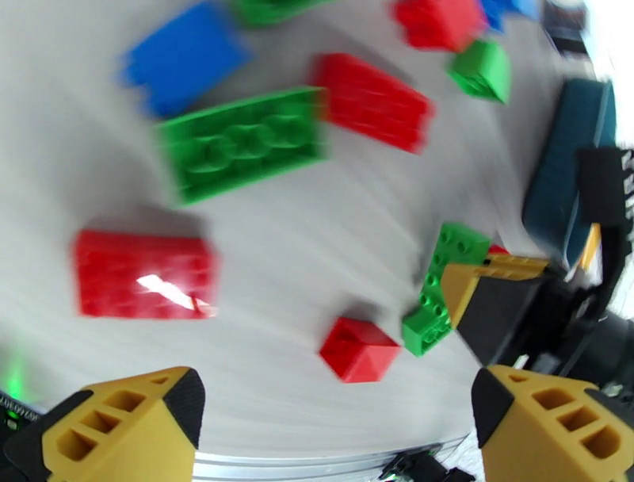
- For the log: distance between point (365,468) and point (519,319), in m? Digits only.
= 0.364
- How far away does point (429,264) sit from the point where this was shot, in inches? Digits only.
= 8.9
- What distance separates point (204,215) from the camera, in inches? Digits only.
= 5.6
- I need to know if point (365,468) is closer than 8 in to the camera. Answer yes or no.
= no
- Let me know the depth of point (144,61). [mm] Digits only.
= 91
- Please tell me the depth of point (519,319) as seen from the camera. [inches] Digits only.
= 5.8
